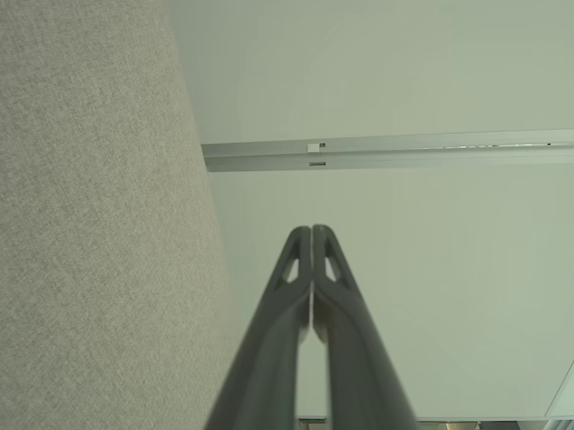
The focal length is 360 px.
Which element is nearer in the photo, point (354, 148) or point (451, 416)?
point (354, 148)

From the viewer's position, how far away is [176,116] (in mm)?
342

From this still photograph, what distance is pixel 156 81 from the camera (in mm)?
303

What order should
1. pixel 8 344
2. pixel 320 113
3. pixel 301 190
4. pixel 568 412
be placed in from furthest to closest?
pixel 568 412
pixel 301 190
pixel 320 113
pixel 8 344

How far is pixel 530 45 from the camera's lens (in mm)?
576

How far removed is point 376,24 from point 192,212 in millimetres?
469

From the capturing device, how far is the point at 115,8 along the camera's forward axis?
242mm

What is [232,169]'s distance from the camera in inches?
30.68

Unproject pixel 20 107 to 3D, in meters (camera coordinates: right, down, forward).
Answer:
(-0.123, -0.050, 0.165)

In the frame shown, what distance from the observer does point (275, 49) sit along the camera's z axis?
0.637m

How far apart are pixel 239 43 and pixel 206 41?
0.199 feet

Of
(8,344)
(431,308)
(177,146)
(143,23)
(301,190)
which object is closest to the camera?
(8,344)

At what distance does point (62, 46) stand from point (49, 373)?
17.2 centimetres

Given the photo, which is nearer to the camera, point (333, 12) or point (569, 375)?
point (333, 12)

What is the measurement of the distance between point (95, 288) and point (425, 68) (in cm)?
62.6

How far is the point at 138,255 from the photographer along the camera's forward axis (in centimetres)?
25.9

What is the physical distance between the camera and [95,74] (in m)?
0.218

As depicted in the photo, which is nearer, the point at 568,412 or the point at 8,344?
the point at 8,344

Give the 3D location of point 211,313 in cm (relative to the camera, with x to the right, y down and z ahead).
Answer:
(-8.4, 11.2, 40.9)

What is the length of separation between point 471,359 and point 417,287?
34.1 cm

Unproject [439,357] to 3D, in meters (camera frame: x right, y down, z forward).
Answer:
(0.452, 0.418, 1.019)

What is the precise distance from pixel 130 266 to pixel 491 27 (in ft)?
2.162

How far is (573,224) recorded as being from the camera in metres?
0.737
